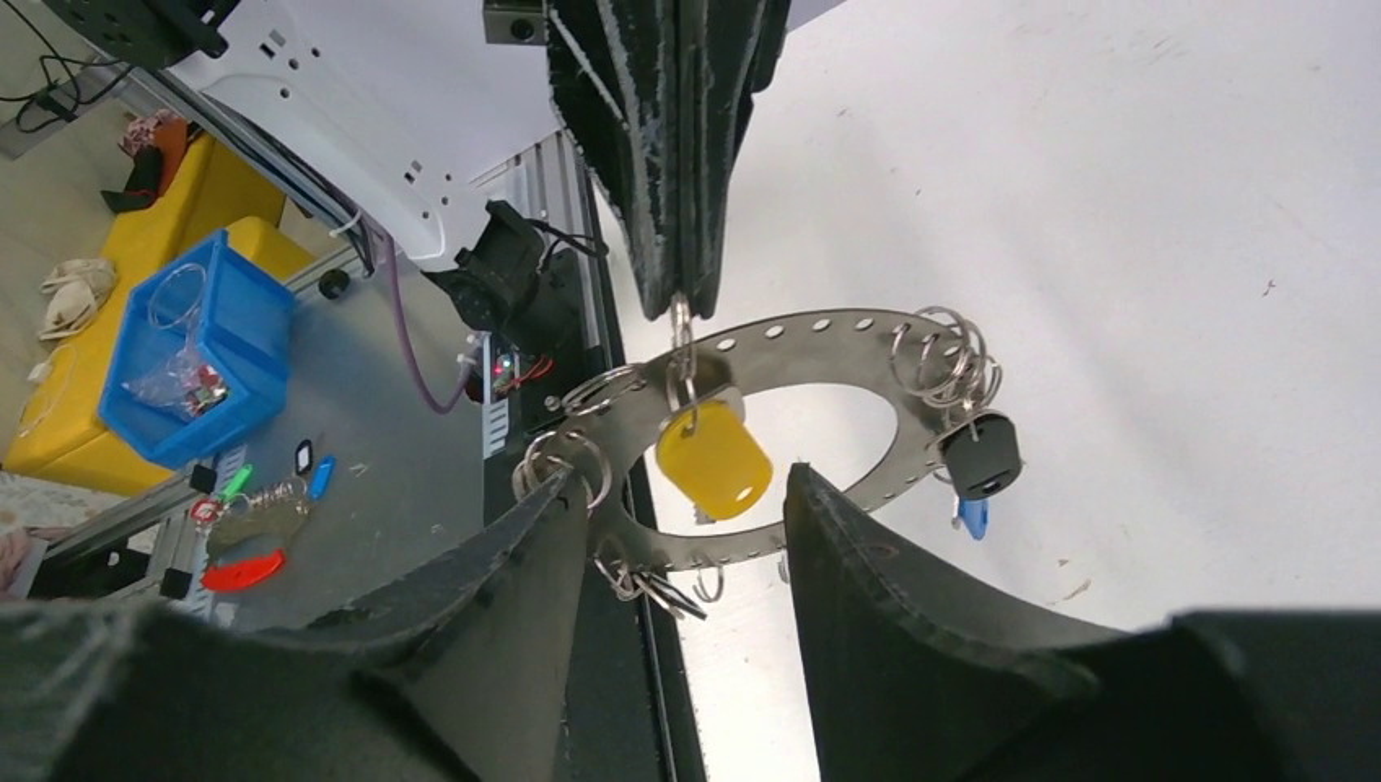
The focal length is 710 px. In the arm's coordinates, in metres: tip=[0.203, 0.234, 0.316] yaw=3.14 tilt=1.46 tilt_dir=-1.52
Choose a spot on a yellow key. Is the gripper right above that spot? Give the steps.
Yellow key: pixel (712, 460)
Going straight down, the gripper lands at: (734, 525)
Offset right in the picture ≈ 0.000 m
Offset up in the picture ≈ 0.011 m
Picture right, in the arm's axes = (cos(yaw), sin(yaw)) = (cos(3.14), sin(3.14)) = (-1.000, 0.002)
Picture up, in the arm's axes = (-sin(yaw), cos(yaw)) = (-0.002, -1.000)
Move = offset right · picture right + offset up · picture up = 0.000 · (-1.000, 0.002) + 0.011 · (-0.002, -1.000) = (0.000, -0.011) m
New position = tip + move = (0.203, 0.234) + (0.000, -0.011) = (0.203, 0.223) m
Distance to move = √(0.000² + (-0.011)²) = 0.011 m
Lined up (within 0.02 m)? 0.011 < 0.02, so yes
